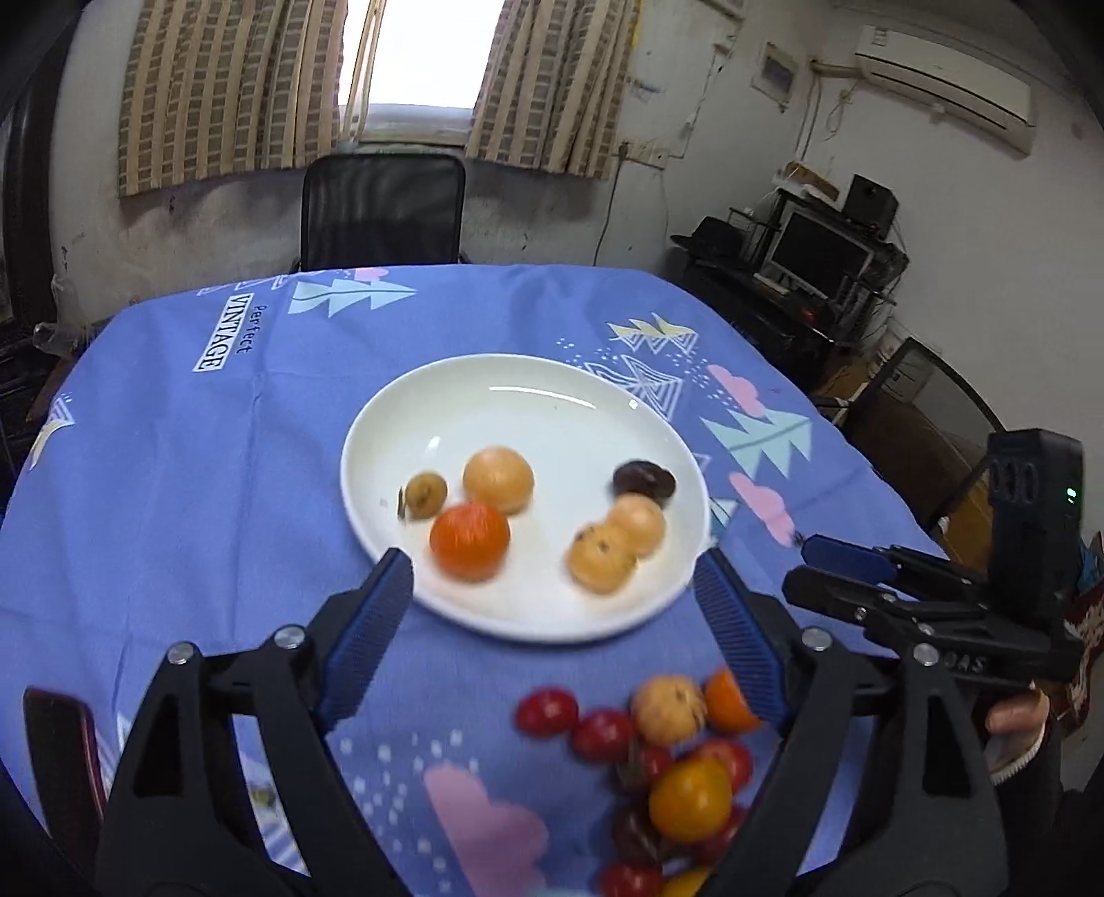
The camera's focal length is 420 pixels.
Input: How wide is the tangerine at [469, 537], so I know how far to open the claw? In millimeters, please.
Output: 43 millimeters
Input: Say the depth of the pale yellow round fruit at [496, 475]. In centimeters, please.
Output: 26.6 centimeters
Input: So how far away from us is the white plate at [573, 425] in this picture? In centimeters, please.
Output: 36.6 centimeters
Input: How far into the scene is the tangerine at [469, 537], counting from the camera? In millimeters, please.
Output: 219 millimeters
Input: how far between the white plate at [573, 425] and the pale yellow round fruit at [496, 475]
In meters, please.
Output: 0.118 meters
